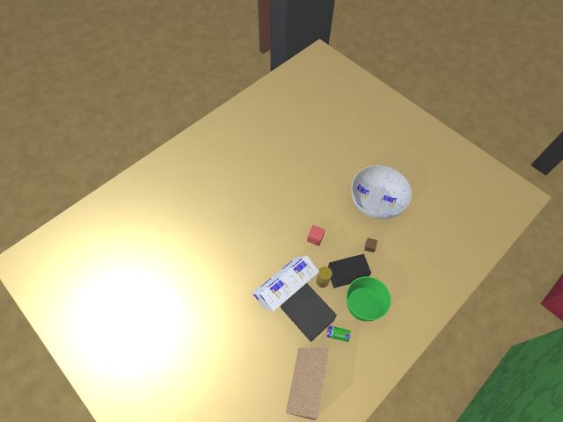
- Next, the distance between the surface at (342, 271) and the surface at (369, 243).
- 114 mm
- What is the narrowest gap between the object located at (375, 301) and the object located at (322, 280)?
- 45 mm
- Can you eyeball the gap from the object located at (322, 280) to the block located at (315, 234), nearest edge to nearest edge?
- 77 mm
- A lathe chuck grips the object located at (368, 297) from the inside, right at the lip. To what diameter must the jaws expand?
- 95 mm
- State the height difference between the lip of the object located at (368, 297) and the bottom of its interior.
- 48 mm
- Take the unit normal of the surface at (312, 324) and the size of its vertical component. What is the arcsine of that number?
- 90 deg
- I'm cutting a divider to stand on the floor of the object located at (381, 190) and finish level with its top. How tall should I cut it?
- 51 mm
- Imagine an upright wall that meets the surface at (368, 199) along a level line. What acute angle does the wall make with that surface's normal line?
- 0 deg
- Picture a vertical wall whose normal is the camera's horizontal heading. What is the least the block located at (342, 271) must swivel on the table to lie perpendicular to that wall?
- 73 deg
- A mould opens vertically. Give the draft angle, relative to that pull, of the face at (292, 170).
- 90 deg
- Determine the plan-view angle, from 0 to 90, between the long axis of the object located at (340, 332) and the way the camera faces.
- 78 deg
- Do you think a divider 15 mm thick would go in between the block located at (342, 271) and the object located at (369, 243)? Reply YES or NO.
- YES
